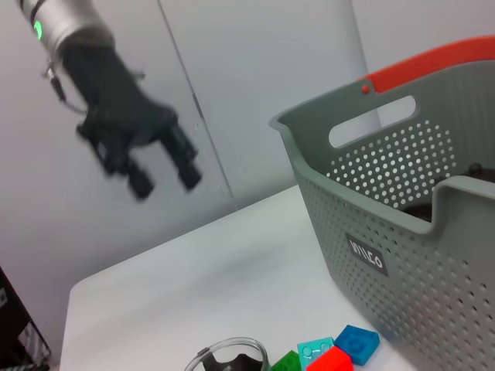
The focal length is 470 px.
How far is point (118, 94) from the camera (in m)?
0.433
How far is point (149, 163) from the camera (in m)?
0.811
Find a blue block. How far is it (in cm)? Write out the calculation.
Pixel: (360, 343)
Endpoints: (343, 331), (372, 354)
Size in pixels = √((372 − 343)² + (354 − 331)²) = 37 px
Physical size ≈ 3.1 cm
Distance = focal length × physical size ÷ size in pixels = 470 × 3.1 ÷ 37 = 39.4 cm
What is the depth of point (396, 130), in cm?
54.7
